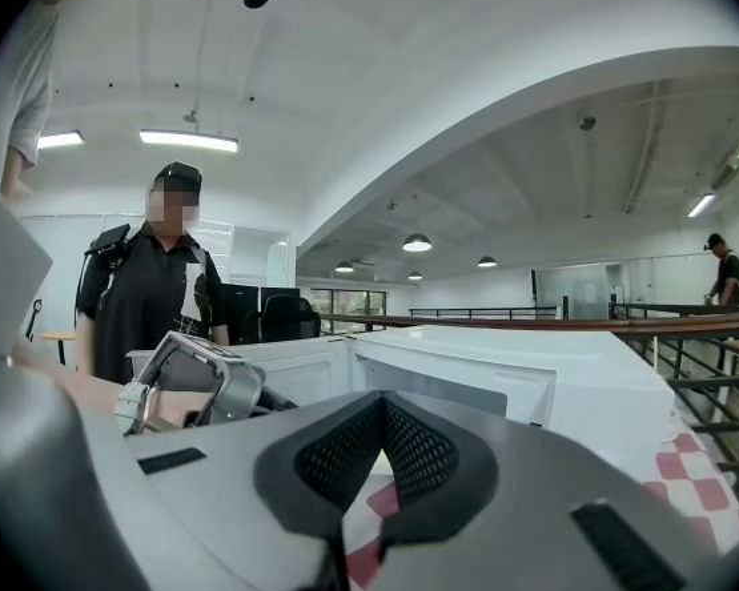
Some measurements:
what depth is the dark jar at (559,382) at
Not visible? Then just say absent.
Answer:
absent
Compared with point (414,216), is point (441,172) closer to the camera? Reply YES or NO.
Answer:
YES
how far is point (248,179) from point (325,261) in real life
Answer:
approx. 3.3m
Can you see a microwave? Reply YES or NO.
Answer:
YES
